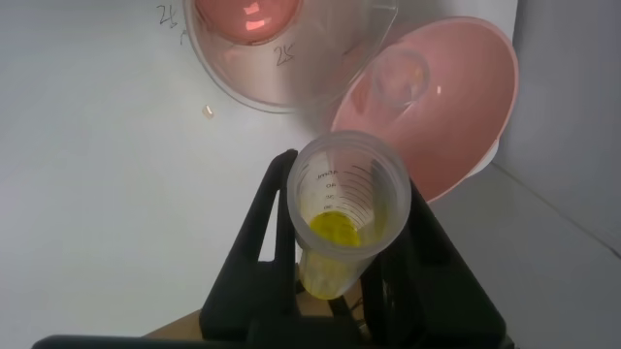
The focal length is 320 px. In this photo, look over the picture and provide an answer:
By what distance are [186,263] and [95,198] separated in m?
0.112

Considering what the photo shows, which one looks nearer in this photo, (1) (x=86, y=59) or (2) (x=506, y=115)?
(1) (x=86, y=59)

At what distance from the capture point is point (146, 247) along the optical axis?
293 mm

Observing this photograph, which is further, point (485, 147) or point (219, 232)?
point (219, 232)

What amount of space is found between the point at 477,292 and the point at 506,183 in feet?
1.277

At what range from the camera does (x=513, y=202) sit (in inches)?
15.23

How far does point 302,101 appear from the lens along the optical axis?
256 millimetres

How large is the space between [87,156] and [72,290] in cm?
15.2

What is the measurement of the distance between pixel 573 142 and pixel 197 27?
0.332m

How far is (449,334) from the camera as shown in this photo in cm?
6.3

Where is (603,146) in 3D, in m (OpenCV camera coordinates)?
(0.248, -0.026, 0.262)

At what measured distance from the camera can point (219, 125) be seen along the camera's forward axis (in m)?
0.246

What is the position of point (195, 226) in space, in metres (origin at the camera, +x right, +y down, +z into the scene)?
(-0.106, 0.046, 0.297)

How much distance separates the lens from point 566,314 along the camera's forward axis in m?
0.326

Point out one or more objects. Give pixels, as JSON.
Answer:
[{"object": "beaker", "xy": [281, 58]}, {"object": "clear empty tube", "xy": [400, 79]}]

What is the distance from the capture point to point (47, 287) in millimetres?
282

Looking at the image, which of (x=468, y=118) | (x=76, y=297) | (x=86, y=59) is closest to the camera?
(x=86, y=59)

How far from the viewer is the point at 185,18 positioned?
0.196 metres
